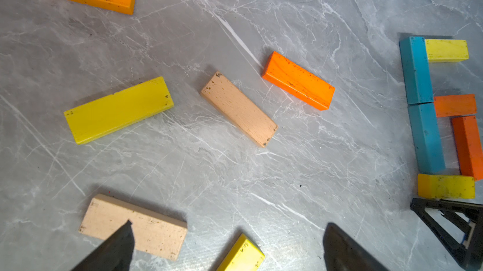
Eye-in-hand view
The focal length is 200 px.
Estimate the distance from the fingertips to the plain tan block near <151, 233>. The gap from the gripper tips to the plain tan block near <151, 233> is around 0.119 metres.
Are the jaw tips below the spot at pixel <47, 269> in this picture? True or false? False.
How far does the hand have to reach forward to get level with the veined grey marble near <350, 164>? Measured along the approach axis, the fingertips are short of the veined grey marble near <350, 164> by 0.142 metres.
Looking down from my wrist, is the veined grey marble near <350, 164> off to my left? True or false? false
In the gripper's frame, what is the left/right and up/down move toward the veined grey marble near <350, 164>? The alignment correction needed for the veined grey marble near <350, 164> in gripper coordinates is 0.156 metres right and 0.070 metres down.
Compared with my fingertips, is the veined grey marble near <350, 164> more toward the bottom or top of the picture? The veined grey marble near <350, 164> is nearer the top of the picture than the fingertips.
